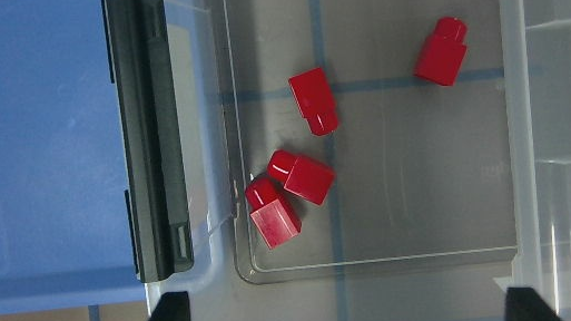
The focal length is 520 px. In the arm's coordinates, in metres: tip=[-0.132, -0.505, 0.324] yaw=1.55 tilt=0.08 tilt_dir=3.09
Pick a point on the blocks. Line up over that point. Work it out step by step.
Blocks: pixel (313, 99)
Going straight down, the gripper lands at: (321, 171)
Gap right in the picture ≈ -0.006 m
Gap up in the picture ≈ 0.062 m
Picture right, in the arm's axes = (cos(yaw), sin(yaw)) = (cos(1.55), sin(1.55)) = (0.021, 1.000)
Picture up, in the arm's axes = (-sin(yaw), cos(yaw)) = (-1.000, 0.021)
Move = gap right × picture right + gap up × picture up = -0.006 × (0.021, 1.000) + 0.062 × (-1.000, 0.021) = (-0.062, -0.005) m
New position = tip + move = (-0.132, -0.505) + (-0.062, -0.005) = (-0.194, -0.510) m
Length of the move = √((-0.062)² + (-0.005)²) = 0.062 m
Lined up to begin with (within 0.02 m)? 0.062 ≥ 0.02, so no
